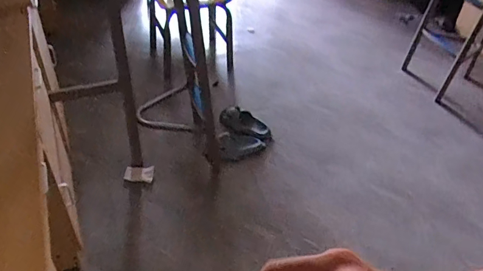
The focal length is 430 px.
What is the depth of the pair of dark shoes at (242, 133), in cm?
193.0
